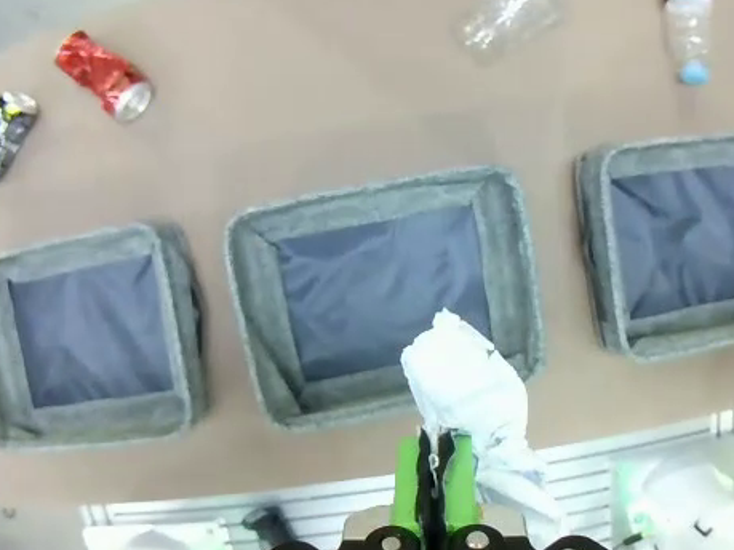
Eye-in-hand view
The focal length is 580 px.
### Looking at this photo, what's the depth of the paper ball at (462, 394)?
0.137 m

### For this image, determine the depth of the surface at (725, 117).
0.590 m

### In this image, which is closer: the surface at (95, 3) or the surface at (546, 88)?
the surface at (546, 88)

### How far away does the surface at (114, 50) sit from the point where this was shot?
0.612 m

